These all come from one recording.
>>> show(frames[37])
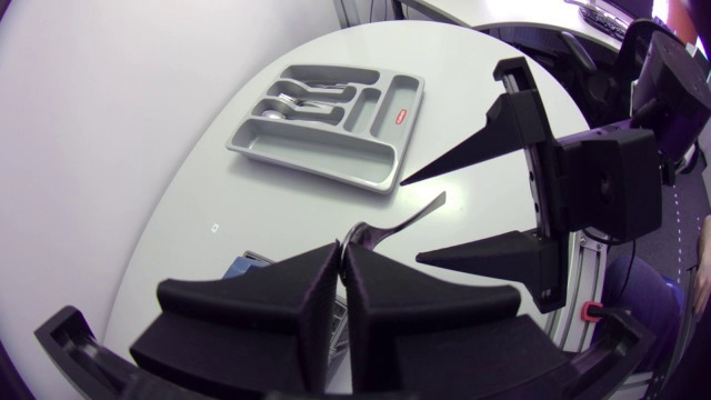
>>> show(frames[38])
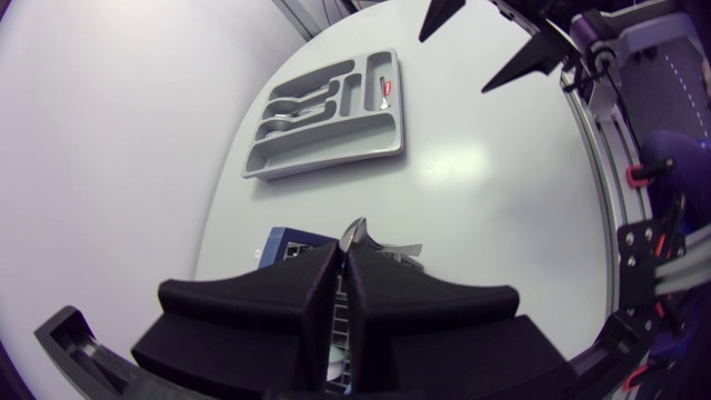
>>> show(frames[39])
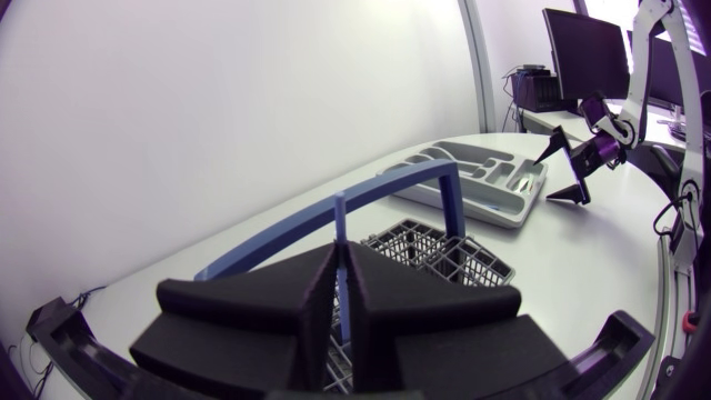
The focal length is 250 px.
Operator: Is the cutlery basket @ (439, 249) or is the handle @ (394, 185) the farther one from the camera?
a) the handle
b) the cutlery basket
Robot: b)
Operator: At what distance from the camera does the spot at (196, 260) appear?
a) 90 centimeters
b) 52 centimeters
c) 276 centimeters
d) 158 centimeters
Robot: b)
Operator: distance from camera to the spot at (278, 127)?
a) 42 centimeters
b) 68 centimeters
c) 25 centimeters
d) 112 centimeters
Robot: b)
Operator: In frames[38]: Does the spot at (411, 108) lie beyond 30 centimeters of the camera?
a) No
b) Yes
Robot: b)
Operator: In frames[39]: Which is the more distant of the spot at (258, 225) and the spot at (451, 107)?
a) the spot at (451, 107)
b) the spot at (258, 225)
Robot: a)
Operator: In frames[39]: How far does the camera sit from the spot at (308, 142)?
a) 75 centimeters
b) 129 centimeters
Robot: a)
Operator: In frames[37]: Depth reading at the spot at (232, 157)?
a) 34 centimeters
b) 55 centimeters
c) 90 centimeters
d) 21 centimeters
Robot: b)
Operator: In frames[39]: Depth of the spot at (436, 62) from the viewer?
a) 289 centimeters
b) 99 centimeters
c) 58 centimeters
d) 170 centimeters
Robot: b)
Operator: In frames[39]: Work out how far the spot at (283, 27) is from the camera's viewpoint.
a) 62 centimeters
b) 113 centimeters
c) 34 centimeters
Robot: a)
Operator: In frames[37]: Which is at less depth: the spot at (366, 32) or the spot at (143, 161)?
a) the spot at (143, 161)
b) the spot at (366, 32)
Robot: a)
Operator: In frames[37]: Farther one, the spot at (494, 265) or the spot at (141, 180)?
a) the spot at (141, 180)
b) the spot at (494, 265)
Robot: a)
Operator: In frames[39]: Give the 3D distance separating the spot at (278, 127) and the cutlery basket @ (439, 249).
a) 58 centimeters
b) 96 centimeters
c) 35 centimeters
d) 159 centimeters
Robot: a)
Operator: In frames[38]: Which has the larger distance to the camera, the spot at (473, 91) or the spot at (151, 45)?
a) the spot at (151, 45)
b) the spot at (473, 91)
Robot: a)
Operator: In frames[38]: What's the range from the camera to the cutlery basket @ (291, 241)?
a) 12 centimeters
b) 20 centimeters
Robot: b)
